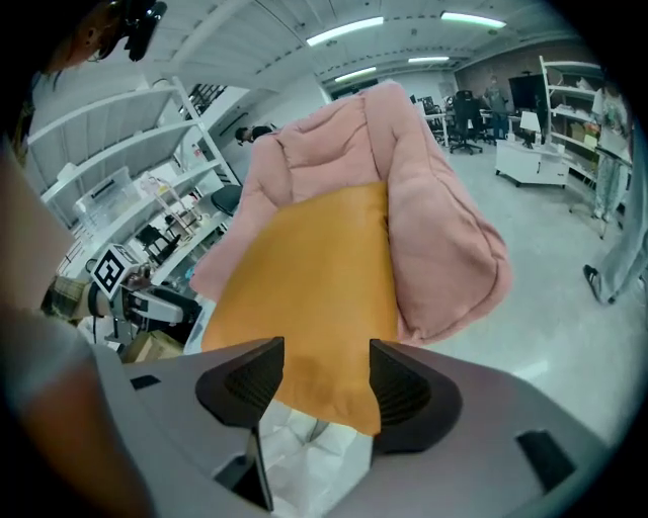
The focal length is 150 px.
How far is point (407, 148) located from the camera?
0.270m

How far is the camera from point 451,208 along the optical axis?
0.126 meters

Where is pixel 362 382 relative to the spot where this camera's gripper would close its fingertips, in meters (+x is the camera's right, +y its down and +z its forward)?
(0.045, 0.063, 0.019)

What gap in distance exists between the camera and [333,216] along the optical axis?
26.6cm

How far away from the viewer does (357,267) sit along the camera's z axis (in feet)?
0.627

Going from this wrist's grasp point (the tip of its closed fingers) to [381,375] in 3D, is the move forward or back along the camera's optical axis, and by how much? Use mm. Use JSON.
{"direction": "back", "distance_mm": 29}

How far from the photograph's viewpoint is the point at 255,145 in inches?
21.78

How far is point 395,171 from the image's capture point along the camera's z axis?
0.289 meters

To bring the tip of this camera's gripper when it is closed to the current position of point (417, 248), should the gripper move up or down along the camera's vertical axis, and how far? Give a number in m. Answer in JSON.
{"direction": "up", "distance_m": 0.071}

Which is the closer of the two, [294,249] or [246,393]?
[246,393]

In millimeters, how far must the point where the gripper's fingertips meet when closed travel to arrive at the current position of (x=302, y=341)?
69

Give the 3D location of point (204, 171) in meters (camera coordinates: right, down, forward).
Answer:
(-0.954, -0.736, 0.917)

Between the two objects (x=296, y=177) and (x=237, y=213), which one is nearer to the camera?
(x=237, y=213)

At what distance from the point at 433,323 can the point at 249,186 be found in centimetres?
67.0

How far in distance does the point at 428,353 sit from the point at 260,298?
22.0cm

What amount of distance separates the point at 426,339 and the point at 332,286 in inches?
5.39

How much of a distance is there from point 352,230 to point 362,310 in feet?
0.402

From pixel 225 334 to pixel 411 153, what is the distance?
499mm

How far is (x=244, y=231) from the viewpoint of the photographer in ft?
1.427

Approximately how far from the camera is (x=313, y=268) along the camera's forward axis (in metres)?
0.213

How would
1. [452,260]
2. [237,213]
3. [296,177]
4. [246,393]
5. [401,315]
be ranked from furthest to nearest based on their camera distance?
1. [296,177]
2. [237,213]
3. [401,315]
4. [452,260]
5. [246,393]

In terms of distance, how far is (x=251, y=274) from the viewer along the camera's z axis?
267 millimetres

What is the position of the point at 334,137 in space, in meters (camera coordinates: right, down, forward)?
(0.037, -0.454, 0.454)

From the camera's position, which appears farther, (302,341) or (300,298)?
(300,298)

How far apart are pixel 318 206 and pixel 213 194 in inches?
38.75

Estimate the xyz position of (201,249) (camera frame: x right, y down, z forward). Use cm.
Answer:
(-105.5, -12.7, 111.2)

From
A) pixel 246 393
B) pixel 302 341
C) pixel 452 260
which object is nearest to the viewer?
pixel 246 393
